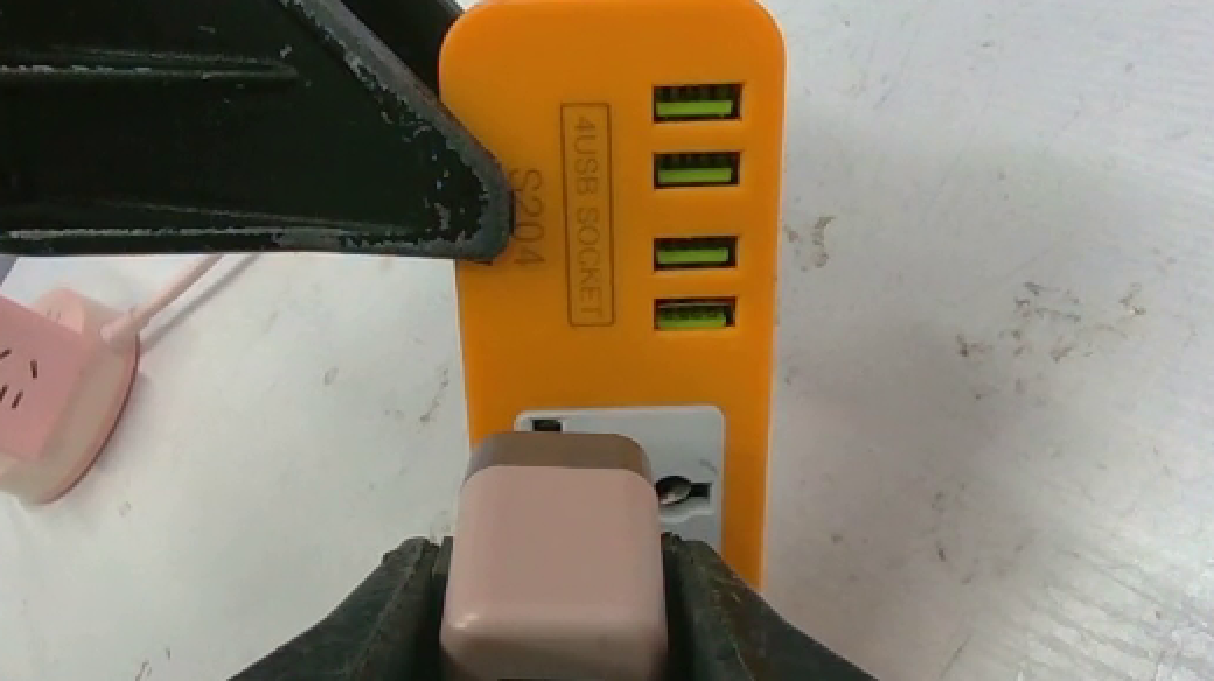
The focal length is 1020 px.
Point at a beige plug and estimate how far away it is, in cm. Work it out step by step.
Location: (556, 556)
Edge pixels: (442, 649), (666, 649)
Size in the image = 666 - 442 = 224 px
Physical size: about 2.5 cm
Distance = focal length * physical size / size in the image = 1020 * 2.5 / 224 = 11.4 cm
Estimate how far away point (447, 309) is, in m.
0.347
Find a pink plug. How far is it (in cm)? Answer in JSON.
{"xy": [8, 374], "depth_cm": 41.8}
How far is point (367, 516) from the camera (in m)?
0.332
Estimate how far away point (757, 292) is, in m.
0.153
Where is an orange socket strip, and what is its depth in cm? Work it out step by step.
Location: (612, 85)
Edge pixels: (458, 284), (773, 284)
Size in the image = 773 - 458 = 315 px
Physical size: about 4.7 cm
Distance = focal length * physical size / size in the image = 1020 * 4.7 / 315 = 15.2 cm
